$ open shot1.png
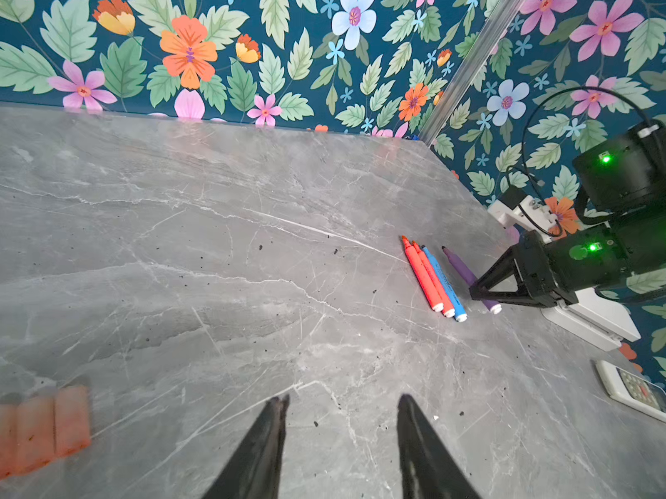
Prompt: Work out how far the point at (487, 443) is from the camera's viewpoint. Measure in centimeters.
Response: About 28.3 cm.

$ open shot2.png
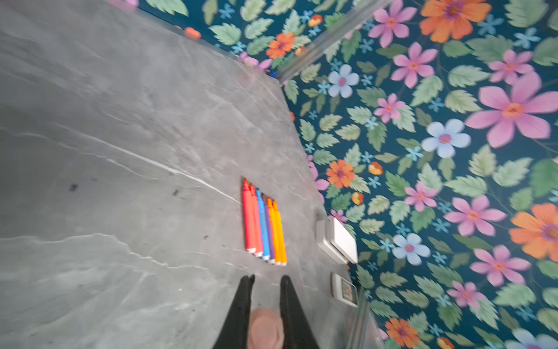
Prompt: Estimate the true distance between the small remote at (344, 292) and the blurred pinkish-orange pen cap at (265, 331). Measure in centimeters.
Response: Estimated: 53.0 cm.

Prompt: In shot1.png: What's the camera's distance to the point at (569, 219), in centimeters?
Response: Roughly 57.2 cm.

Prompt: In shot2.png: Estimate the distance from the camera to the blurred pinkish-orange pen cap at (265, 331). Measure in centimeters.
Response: The depth is 7.9 cm.

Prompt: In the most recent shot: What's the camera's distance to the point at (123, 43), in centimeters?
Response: Roughly 27.0 cm from the viewpoint.

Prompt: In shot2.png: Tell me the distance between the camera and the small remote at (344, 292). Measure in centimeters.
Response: Maybe 51.4 cm.

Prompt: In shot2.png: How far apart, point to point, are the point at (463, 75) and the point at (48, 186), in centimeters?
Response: ~74.9 cm

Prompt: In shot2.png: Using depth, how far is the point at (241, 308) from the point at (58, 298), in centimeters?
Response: approx 18.9 cm

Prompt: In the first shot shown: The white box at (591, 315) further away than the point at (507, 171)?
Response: No.

